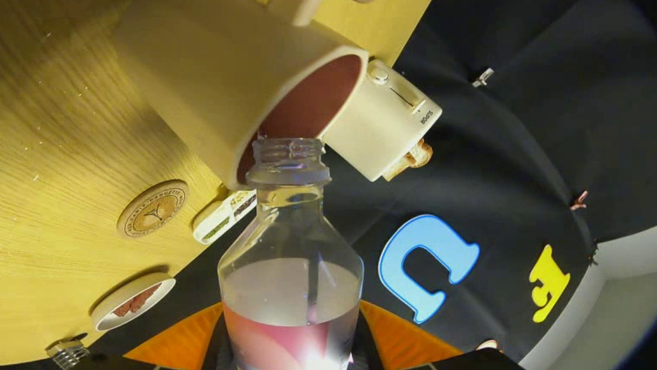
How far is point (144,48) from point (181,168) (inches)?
6.8
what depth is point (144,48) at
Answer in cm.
8.2
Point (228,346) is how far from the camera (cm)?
9.9
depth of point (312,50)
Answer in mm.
73
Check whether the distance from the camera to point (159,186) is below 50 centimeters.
yes
